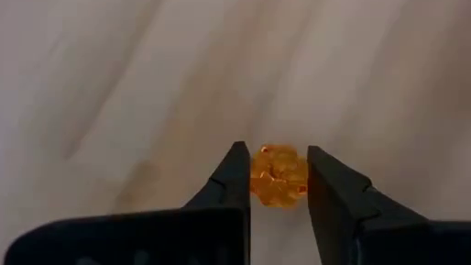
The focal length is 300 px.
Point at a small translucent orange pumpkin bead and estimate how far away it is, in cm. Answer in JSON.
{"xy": [279, 176], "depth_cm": 10.2}
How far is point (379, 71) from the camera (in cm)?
12.4
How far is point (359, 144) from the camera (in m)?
0.12
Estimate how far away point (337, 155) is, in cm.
12.1
